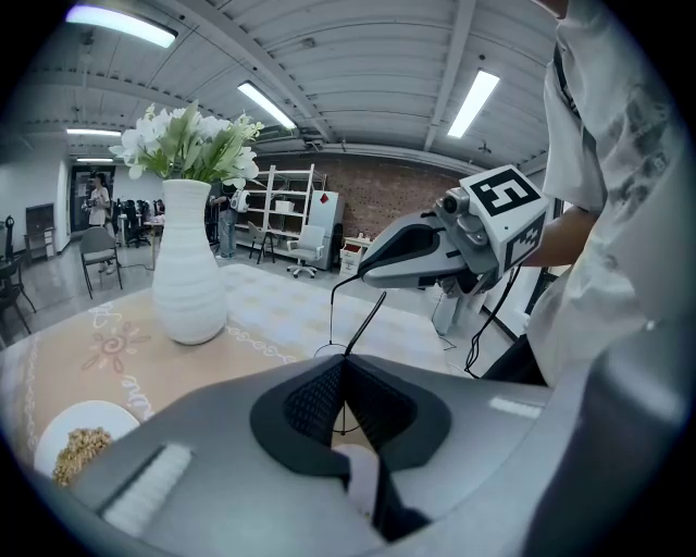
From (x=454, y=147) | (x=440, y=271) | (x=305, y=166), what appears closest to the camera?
(x=440, y=271)

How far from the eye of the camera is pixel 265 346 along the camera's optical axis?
0.680 ft

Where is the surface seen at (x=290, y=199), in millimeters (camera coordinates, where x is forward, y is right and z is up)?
(3418, -1172, 1673)

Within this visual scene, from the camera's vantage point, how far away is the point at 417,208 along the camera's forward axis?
10.069 feet

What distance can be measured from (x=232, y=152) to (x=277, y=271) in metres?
2.843

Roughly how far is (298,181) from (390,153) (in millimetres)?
2103

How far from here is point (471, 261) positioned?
0.125 meters

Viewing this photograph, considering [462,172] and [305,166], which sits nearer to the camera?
[462,172]

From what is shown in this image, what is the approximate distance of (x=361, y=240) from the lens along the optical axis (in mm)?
3174

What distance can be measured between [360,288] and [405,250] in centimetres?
257.9

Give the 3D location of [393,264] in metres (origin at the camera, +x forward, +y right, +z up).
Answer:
(0.162, 0.051, 0.009)

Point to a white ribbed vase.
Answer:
[189,261]

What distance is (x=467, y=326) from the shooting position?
203.0 cm

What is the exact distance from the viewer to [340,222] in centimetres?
346.4

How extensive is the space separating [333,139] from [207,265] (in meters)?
3.955

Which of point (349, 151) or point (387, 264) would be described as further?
point (349, 151)

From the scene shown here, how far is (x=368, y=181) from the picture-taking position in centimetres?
318.4

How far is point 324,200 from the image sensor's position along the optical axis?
290.8 centimetres
